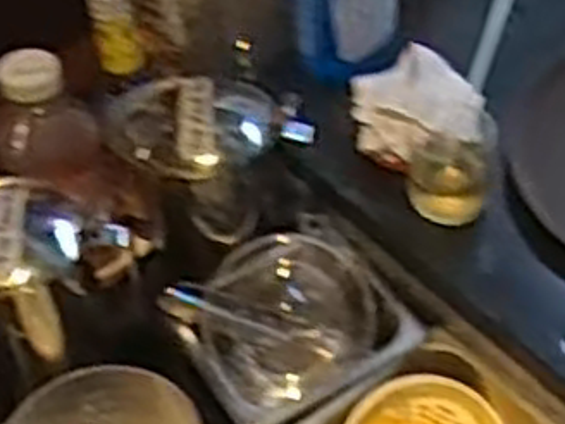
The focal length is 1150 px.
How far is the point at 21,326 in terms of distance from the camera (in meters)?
0.955

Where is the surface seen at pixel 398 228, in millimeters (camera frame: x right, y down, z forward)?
(102, 14, 1001)

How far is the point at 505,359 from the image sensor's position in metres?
0.896

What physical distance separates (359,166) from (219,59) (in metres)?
0.160

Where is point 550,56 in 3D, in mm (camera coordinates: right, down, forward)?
(251, -146, 1060)

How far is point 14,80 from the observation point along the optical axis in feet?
3.199

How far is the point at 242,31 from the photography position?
3.400 feet

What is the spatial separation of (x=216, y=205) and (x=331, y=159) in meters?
0.117

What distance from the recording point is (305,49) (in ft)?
3.373

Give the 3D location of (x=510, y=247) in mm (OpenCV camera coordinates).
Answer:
(194, 30, 960)

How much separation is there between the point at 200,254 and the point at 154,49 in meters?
0.205

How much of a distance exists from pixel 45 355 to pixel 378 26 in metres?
0.423

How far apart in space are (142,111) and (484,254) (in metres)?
0.315

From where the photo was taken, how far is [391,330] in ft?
3.086

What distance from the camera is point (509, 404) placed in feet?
2.951

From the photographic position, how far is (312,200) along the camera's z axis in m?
1.019

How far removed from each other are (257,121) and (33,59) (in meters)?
0.190

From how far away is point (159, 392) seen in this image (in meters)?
0.852
